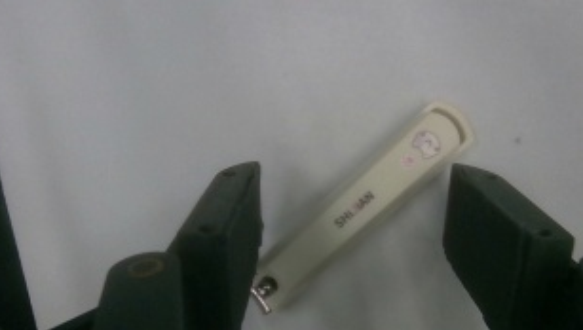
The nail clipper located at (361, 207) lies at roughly 9.9 centimeters from the camera.
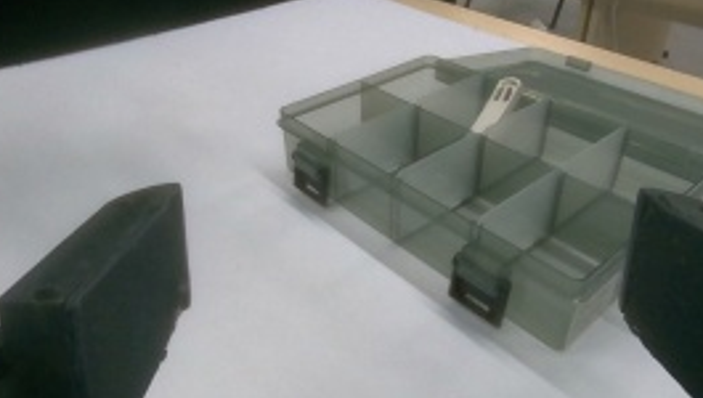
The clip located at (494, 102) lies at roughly 34.8 centimeters from the camera.
